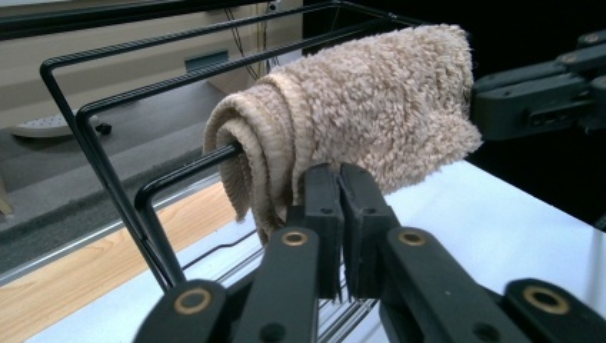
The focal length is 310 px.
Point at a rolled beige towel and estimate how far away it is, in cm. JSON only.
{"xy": [358, 107], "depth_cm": 12.2}
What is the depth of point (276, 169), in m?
0.10
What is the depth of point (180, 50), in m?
1.29
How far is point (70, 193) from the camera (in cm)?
125.3
